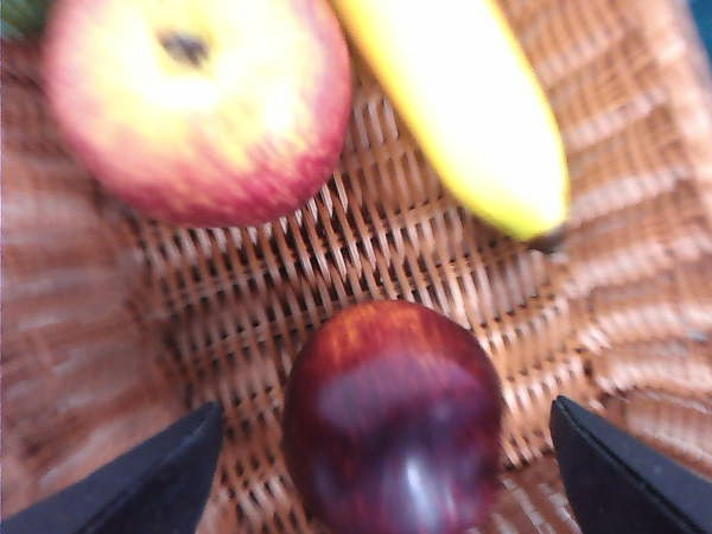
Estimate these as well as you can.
Operator: The yellow banana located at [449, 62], the green fruit located at [25, 26]: which is nearer to the fingertips?
Robot: The yellow banana.
Operator: Report the horizontal and vertical correction that brings the gripper in line with the brown wicker basket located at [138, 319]. (in millimeters) Roughly is fine.
Robot: Left: 78 mm / up: 3 mm.
Operator: Estimate how far from the lens the brown wicker basket is. (in millimeters) Roughly is fine.
Robot: 166 mm.
